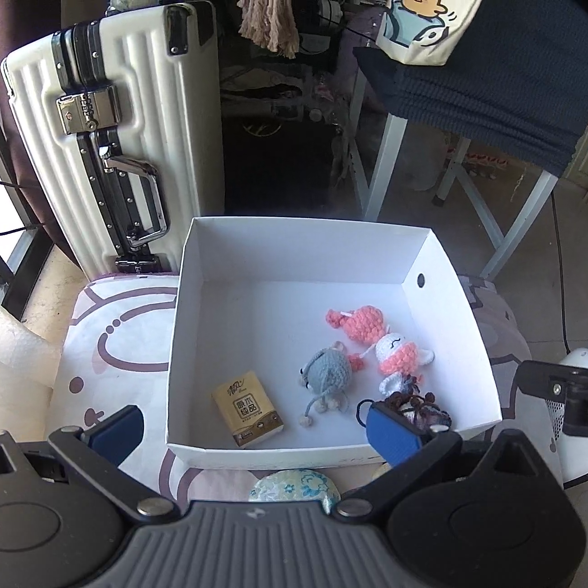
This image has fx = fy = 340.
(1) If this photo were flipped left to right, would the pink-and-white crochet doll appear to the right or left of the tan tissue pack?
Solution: Left
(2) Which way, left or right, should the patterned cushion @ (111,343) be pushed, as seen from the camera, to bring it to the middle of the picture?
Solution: Right
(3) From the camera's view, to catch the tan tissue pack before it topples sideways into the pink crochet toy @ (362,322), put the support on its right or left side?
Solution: Right
